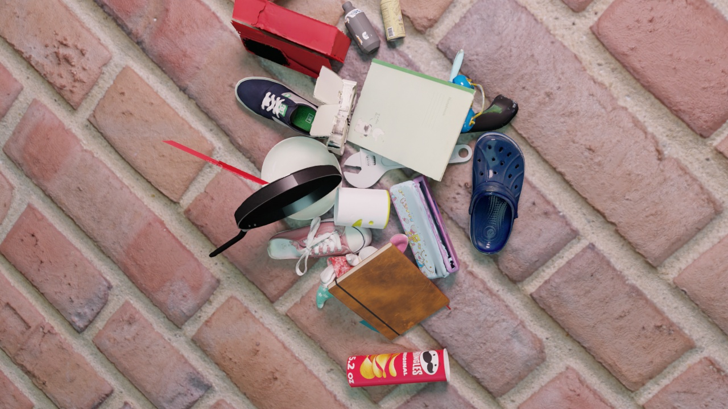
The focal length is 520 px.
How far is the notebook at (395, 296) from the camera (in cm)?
109.4
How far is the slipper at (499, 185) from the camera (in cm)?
104.6
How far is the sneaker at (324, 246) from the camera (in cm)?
113.5
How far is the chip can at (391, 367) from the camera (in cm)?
115.5
